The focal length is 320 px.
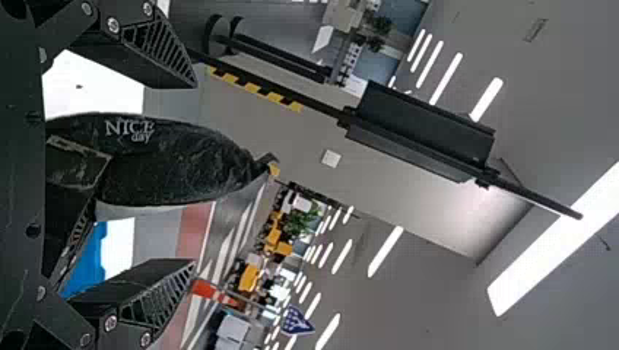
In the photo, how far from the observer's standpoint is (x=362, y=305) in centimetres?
516.1

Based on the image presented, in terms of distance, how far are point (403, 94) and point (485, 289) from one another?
71.61 inches

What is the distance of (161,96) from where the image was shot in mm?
1986

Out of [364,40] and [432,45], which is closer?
[432,45]

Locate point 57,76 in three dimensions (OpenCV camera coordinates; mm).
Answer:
(-332, -128, 411)

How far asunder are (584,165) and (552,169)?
26.8 centimetres

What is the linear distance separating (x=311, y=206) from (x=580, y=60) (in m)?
7.804

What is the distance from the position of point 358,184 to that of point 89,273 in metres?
2.170

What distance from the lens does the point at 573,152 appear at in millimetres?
2192

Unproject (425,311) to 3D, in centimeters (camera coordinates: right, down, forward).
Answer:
(118.2, 141.1, 321.2)

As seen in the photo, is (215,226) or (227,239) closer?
(215,226)

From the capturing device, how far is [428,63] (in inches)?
317.07

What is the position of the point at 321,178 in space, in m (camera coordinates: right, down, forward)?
(0.099, 0.041, 2.622)

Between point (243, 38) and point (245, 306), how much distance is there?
7229 mm

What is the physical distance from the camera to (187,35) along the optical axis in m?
2.001

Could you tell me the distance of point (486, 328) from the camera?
88.75 inches

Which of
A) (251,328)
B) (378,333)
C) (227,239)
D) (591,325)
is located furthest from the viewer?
(251,328)

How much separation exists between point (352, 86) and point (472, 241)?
1021.6cm

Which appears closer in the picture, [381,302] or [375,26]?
[381,302]

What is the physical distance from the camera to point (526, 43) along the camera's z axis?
3.601 m

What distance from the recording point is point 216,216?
14.993 feet

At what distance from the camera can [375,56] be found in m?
11.614

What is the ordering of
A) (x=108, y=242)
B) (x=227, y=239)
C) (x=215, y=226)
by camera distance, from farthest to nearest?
(x=227, y=239)
(x=215, y=226)
(x=108, y=242)
